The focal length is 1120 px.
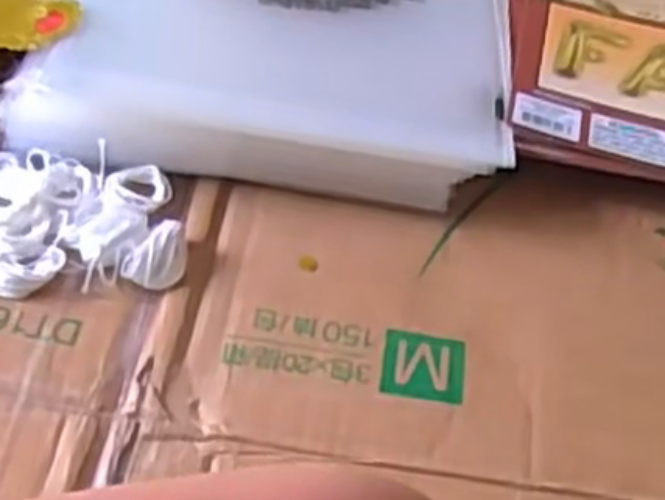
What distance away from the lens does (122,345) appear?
45.5 cm

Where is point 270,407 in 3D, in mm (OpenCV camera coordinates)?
(-24, 62, 435)

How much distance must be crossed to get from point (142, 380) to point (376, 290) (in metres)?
0.109

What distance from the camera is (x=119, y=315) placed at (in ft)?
1.528

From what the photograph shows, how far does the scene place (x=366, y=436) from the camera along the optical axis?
43.0cm

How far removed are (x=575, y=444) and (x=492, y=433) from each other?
1.28 inches

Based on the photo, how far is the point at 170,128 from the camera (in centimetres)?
50.3

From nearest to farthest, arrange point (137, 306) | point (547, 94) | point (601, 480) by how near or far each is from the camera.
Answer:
point (601, 480), point (137, 306), point (547, 94)

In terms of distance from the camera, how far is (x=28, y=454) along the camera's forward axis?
0.416 meters

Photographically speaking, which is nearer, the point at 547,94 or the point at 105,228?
the point at 105,228

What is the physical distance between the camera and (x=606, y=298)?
489 mm

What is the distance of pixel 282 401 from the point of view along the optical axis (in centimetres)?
43.8

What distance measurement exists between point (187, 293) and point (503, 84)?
18.6 centimetres

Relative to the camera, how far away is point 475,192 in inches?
20.31

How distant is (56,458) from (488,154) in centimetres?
22.9

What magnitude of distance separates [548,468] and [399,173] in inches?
6.08

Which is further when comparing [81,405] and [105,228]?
[105,228]

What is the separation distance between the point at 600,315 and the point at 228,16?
23.6 centimetres

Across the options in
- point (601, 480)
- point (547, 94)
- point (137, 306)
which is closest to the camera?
point (601, 480)

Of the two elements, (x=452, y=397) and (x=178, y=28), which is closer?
(x=452, y=397)

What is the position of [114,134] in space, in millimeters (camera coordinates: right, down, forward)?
(-97, -51, 497)

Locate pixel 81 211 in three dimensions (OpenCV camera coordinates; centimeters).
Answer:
(-10.9, -1.7, 48.6)

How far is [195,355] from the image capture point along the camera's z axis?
45.2 cm
